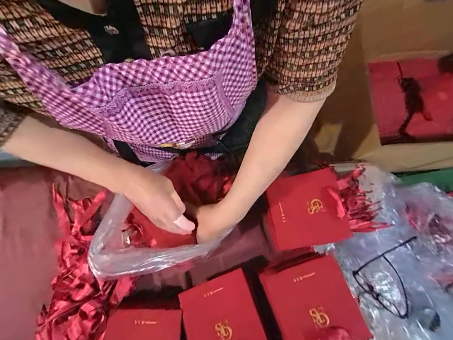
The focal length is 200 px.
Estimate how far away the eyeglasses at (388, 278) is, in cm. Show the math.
Opposite edges: (403, 241), (403, 318)
Physical size ~ 16.3 cm
Size in pixels = 318 - 241 = 77 px
Distance from the camera = focal length * physical size / size in pixels = 200 * 16.3 / 77 = 42.3 cm
